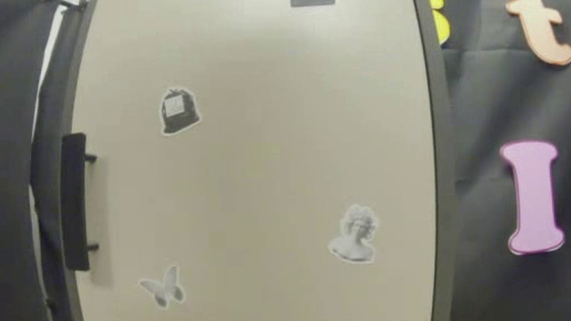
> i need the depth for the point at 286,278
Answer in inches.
10.5 in
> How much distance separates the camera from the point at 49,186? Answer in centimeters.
92.6 cm
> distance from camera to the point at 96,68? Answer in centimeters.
33.1 cm
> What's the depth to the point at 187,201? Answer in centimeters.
29.0 cm
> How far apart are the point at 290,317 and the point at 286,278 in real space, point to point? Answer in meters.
0.038 m
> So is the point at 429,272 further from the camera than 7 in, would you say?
yes
